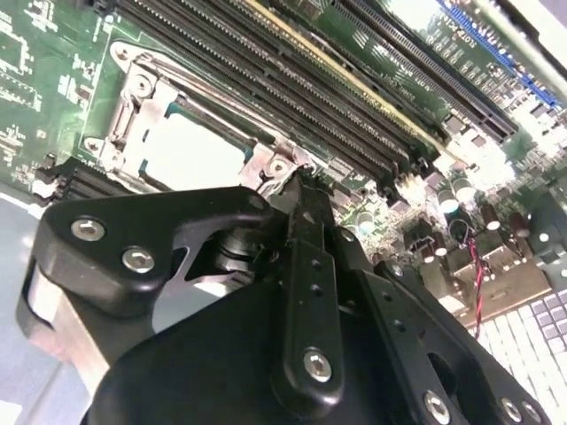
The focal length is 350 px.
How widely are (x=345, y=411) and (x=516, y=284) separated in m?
0.152

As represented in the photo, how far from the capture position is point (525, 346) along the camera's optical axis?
15.8cm

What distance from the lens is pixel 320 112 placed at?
14.9 cm

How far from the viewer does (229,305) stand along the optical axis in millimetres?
75

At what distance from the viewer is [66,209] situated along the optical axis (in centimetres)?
7.1

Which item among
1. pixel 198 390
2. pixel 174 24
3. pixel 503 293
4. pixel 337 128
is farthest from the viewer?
pixel 503 293

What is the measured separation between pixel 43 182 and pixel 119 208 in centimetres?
13.3

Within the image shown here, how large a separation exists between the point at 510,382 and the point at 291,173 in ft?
0.383

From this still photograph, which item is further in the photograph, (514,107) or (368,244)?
(368,244)

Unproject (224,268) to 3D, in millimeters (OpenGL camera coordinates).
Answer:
(-17, -17, -106)

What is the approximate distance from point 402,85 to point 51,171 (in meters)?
0.173

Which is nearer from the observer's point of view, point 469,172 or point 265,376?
point 265,376

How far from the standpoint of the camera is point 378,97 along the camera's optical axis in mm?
143

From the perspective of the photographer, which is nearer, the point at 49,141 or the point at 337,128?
the point at 337,128

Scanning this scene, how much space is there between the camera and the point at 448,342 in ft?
0.304

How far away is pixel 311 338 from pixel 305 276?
1.9cm

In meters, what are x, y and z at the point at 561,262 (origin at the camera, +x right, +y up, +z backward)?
(0.128, -0.024, -0.159)

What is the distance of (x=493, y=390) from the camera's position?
0.078 metres

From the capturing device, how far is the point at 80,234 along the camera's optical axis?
68 millimetres

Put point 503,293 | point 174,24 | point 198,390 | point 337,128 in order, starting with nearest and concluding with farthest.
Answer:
point 198,390 → point 174,24 → point 337,128 → point 503,293

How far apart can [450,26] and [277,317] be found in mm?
119

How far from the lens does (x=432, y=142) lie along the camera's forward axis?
14.9 centimetres

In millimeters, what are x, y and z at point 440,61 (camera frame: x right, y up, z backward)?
(58, 55, -128)
